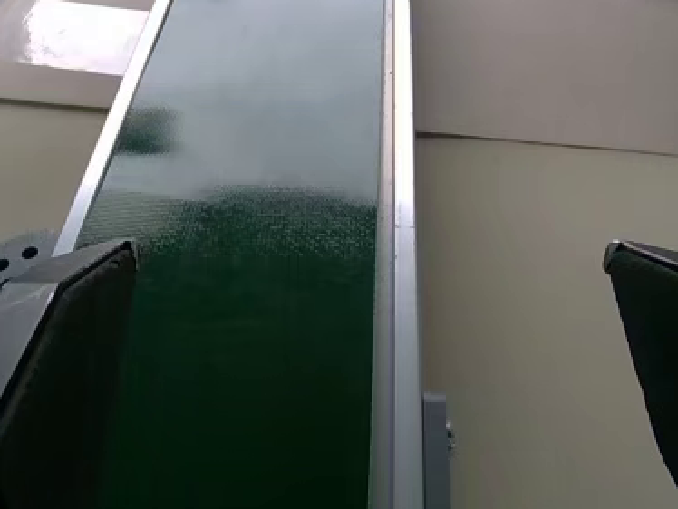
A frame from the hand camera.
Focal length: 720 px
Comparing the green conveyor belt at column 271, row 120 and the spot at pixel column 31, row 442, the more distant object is the green conveyor belt at column 271, row 120.
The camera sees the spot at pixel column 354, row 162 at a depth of twenty-one centimetres.
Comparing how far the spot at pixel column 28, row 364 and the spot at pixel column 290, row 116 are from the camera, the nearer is the spot at pixel column 28, row 364.
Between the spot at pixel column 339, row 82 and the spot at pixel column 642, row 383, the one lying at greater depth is the spot at pixel column 339, row 82.
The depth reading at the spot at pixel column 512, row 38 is thirty-four centimetres.
